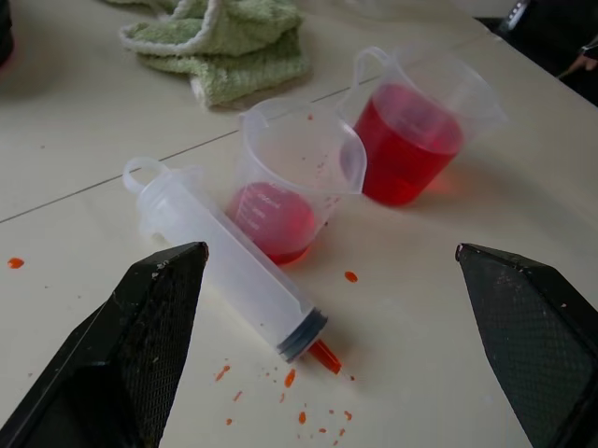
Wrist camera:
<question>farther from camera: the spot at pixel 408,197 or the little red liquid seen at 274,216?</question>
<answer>The spot at pixel 408,197 sits farther back.</answer>
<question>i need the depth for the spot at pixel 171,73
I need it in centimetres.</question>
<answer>The depth is 34.3 cm.</answer>
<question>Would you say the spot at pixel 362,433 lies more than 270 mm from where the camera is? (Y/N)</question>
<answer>N</answer>
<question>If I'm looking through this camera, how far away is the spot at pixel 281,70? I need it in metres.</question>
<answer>I'd say 0.382 m.</answer>
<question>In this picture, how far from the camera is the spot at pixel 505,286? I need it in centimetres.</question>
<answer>Maybe 8.0 cm.</answer>
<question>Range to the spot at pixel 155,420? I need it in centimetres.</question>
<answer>About 7.0 cm from the camera.</answer>
